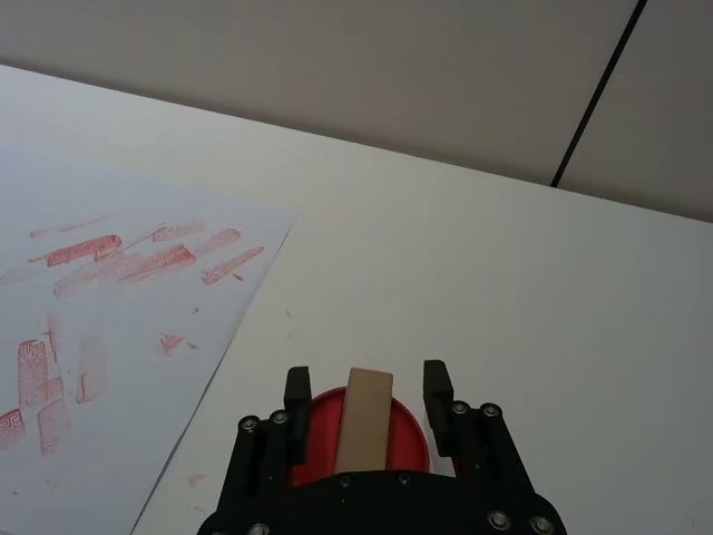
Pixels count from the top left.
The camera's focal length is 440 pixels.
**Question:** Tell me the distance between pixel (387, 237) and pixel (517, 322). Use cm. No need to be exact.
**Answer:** Around 9 cm, point to point.

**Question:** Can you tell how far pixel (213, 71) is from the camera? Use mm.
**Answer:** About 350 mm from the camera.

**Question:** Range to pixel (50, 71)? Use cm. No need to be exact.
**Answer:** Estimated at 40 cm.

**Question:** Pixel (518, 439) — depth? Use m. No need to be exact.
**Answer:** Roughly 0.21 m.

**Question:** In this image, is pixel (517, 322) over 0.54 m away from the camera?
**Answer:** No

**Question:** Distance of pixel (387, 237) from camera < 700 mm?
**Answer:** Yes

